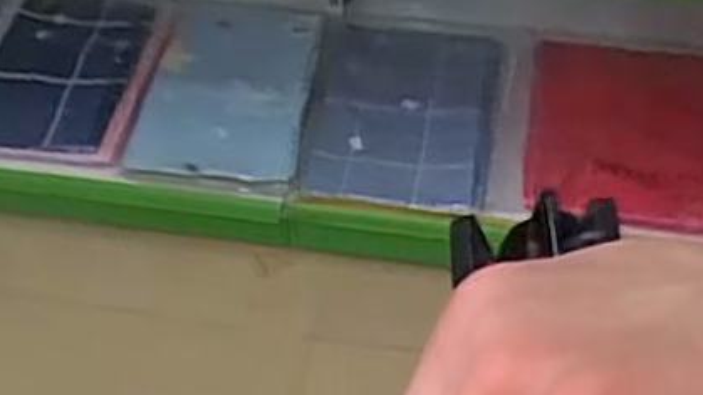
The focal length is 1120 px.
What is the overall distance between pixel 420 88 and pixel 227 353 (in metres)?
0.499

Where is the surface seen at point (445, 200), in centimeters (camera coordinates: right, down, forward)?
(12.7, 0.5, 153.4)

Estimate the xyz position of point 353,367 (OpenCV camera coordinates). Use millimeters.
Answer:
(2, 231, 1520)

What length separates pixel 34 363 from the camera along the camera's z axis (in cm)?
164.3

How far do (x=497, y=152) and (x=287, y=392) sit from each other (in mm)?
461

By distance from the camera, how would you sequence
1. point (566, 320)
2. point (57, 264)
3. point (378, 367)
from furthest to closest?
1. point (57, 264)
2. point (378, 367)
3. point (566, 320)

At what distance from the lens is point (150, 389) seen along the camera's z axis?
5.177ft

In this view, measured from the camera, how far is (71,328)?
5.423ft

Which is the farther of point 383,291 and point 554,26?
point 554,26

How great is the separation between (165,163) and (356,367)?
43.8 cm

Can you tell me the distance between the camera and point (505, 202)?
1.546 metres

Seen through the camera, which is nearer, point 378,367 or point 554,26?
point 378,367

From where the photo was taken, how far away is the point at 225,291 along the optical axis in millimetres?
1650

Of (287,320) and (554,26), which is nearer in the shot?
(287,320)

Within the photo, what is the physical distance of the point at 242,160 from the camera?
5.366 ft

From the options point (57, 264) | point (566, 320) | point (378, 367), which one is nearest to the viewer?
point (566, 320)

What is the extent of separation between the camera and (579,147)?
64.66 inches

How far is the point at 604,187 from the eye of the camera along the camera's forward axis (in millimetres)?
1521

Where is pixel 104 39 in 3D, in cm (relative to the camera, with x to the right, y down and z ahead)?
(-42.5, -27.2, 191.9)

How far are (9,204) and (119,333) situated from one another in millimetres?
289

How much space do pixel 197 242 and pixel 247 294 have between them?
0.131 metres

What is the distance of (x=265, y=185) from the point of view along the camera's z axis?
1.627m

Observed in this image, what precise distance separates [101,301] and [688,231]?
0.838 meters
